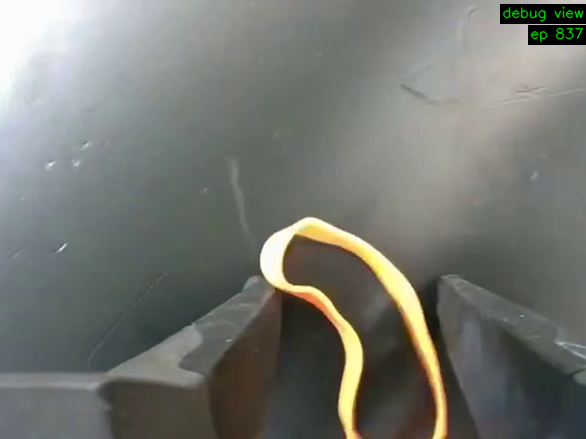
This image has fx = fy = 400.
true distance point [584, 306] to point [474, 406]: 4.1 centimeters.
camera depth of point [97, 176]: 10.2 centimeters.
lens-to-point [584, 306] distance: 9.5 centimeters.
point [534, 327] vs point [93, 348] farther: Point [93, 348].
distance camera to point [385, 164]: 10.0 centimeters.
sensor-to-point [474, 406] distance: 8.4 centimeters.
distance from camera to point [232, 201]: 10.0 centimeters.
